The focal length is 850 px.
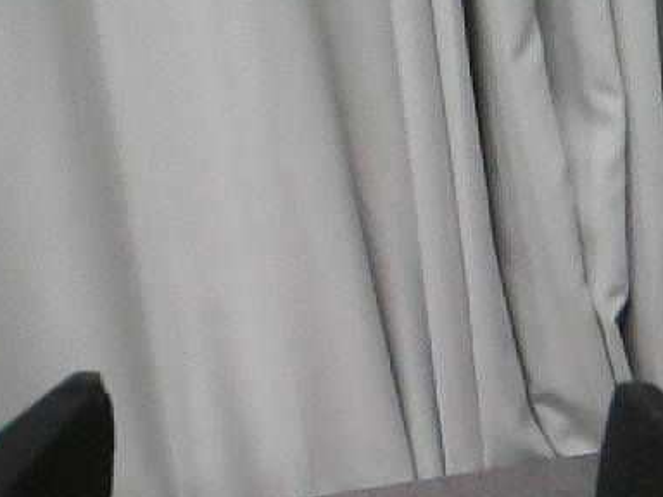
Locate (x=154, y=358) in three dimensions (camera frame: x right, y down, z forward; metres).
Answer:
(-0.143, 0.088, 0.705)

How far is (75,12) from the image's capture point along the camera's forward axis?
62.7 centimetres

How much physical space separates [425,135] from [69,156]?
0.263 metres

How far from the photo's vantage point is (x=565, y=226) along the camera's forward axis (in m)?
0.642

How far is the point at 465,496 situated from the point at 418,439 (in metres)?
0.060

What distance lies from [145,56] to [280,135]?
0.122 meters

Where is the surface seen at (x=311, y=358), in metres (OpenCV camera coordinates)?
(-0.016, 0.087, 0.685)

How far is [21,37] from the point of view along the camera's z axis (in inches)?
23.81

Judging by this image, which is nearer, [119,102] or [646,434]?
[646,434]

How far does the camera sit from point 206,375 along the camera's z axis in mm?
706

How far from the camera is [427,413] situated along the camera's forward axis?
0.716m

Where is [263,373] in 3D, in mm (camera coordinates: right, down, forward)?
(-55, 100, 697)

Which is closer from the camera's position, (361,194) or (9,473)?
(9,473)

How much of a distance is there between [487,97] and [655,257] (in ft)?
0.603

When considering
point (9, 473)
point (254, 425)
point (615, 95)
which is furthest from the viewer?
point (254, 425)

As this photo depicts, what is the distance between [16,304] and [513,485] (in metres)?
0.411

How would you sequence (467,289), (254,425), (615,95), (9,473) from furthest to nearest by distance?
(254,425) > (467,289) > (615,95) > (9,473)

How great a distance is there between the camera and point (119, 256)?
67.6 centimetres

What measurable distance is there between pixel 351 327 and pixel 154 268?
0.164 m

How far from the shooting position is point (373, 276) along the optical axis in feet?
2.289

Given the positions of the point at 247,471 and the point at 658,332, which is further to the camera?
the point at 247,471

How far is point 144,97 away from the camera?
654mm

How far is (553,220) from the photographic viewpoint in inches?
25.17
